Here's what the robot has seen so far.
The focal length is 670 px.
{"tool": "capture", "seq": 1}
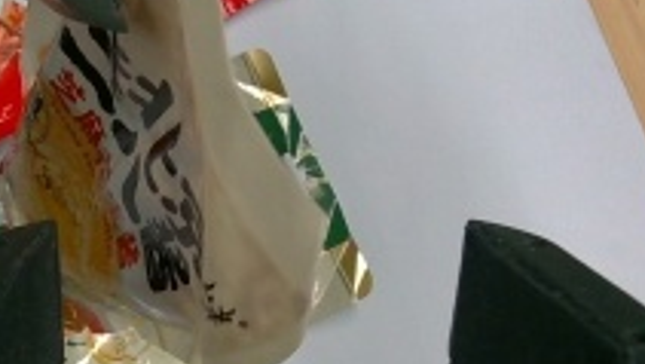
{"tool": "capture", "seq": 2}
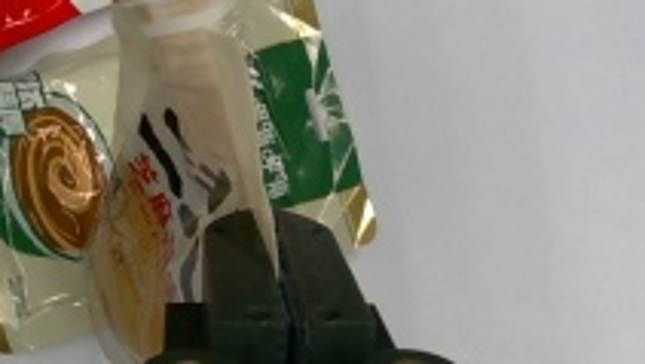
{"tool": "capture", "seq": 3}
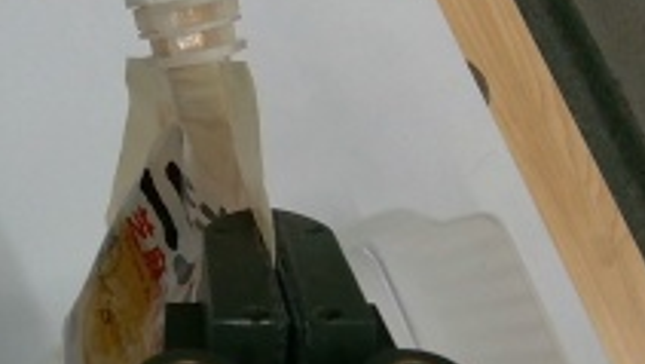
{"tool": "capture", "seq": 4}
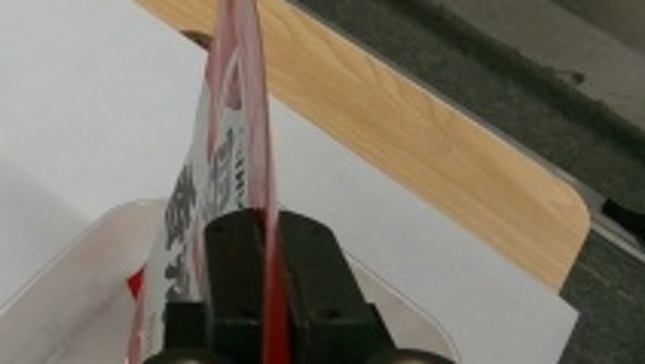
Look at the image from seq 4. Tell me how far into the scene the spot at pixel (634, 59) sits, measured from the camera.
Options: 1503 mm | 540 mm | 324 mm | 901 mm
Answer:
1503 mm
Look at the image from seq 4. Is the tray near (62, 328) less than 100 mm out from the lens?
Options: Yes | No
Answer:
No
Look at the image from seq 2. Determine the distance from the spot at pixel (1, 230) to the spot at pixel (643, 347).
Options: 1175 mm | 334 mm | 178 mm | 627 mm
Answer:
334 mm
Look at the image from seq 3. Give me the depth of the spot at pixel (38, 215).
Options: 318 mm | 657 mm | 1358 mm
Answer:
318 mm
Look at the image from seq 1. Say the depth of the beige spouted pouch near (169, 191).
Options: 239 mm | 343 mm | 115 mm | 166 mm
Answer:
115 mm
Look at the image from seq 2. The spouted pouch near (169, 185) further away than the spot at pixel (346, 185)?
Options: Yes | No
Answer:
No
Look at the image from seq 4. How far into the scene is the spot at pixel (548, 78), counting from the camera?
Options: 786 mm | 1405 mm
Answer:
1405 mm
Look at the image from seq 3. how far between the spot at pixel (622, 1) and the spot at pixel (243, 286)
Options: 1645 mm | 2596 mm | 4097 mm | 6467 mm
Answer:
1645 mm
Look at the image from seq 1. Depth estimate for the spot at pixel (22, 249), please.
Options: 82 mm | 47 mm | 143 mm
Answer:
82 mm
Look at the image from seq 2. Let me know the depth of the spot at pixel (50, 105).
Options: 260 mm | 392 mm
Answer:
260 mm
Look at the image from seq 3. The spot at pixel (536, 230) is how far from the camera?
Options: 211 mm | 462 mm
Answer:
462 mm
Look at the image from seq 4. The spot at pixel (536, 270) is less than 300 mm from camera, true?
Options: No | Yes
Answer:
No
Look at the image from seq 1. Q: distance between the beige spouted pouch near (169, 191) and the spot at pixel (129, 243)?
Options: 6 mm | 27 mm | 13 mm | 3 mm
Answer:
27 mm
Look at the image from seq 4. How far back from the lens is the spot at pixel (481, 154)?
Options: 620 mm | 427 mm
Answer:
427 mm
